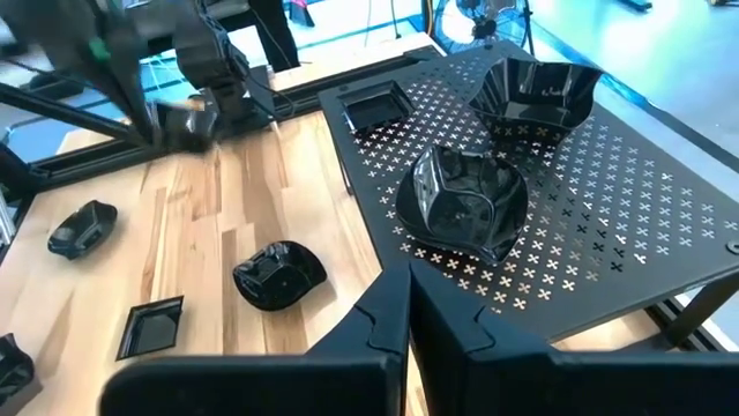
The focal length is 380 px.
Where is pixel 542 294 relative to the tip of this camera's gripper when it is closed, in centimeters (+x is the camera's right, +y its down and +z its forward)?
(8.7, 3.2, 11.0)

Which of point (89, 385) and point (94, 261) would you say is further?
point (94, 261)

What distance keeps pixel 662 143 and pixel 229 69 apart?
183.0 cm

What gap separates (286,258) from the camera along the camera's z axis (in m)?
0.418

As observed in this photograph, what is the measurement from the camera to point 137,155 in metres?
0.629

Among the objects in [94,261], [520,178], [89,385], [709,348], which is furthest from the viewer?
[94,261]

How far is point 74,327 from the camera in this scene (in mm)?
433

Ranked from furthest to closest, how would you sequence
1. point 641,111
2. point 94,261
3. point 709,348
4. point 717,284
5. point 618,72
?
point 618,72
point 641,111
point 94,261
point 709,348
point 717,284

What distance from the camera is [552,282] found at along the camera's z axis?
0.224m

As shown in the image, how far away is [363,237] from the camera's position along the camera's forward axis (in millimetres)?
462

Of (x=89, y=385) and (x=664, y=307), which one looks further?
(x=89, y=385)

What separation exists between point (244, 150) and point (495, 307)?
20.23 inches

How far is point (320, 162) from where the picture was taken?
568 mm

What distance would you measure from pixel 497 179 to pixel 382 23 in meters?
2.835

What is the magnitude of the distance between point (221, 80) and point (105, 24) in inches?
10.32

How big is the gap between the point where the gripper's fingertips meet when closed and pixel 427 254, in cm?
14.2

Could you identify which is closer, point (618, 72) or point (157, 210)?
point (157, 210)

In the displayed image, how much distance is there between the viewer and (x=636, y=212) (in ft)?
0.807

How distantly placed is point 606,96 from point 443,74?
1933 mm

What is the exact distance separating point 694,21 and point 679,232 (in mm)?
2910

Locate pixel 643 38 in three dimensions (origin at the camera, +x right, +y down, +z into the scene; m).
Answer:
(1.600, -1.018, 2.223)

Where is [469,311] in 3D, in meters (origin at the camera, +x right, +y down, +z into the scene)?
(0.018, 0.019, 0.071)

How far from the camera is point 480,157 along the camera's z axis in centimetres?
26.2

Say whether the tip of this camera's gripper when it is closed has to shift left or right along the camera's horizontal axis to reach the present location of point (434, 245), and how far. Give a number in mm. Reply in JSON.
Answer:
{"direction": "right", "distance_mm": 28}

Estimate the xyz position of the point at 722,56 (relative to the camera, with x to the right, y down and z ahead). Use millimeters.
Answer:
(1853, -819, 1996)

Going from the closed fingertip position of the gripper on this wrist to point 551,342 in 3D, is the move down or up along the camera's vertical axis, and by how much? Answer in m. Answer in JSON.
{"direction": "down", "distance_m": 0.055}

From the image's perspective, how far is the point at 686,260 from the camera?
0.717 ft
